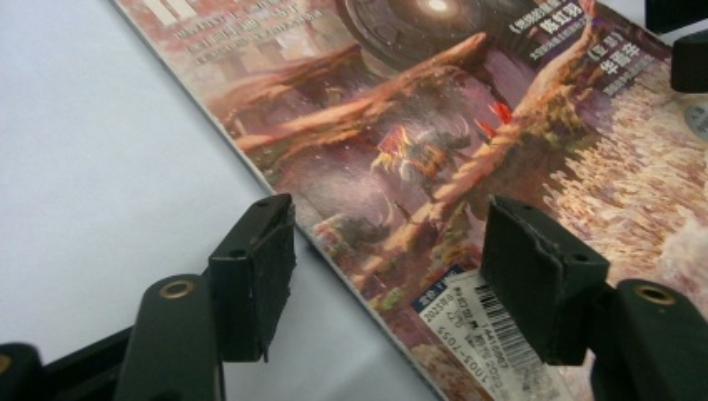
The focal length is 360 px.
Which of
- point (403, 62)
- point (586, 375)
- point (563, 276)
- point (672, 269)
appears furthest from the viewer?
point (403, 62)

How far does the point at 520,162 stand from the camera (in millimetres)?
130

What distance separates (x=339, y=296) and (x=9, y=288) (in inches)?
3.54

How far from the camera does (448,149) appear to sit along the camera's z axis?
0.426 feet

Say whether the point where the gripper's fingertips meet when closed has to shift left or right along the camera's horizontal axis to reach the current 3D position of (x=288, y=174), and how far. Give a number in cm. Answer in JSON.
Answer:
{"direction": "left", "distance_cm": 3.1}

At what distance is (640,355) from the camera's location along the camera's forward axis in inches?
2.04

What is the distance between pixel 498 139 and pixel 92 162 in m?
0.142

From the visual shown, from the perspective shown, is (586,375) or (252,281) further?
(586,375)

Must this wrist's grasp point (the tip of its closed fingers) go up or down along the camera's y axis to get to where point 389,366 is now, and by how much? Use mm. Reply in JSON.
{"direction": "down", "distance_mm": 37}

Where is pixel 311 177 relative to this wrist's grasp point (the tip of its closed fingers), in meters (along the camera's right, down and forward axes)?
(-0.024, -0.015, 0.005)

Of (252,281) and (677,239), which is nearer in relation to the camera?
(252,281)

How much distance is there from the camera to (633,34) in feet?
0.564

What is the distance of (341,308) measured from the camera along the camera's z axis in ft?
0.341

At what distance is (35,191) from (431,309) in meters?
0.126

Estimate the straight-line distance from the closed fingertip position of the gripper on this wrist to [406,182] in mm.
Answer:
17

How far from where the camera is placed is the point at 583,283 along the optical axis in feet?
0.215

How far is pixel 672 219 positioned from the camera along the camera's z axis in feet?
0.406

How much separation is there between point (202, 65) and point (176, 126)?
0.087 feet

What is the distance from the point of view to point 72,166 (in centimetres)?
11.8

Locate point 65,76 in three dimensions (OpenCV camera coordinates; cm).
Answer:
(-11.1, -4.8, 13.8)

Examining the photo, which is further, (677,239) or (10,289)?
(677,239)

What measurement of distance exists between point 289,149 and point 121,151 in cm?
5.8

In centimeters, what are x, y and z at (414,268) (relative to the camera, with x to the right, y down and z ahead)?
(1.8, 2.0, 10.6)

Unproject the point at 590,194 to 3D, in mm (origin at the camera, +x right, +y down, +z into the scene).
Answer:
(83, -2, 126)

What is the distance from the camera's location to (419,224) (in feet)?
0.371

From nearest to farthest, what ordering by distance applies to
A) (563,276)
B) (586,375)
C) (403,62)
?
(563,276), (586,375), (403,62)
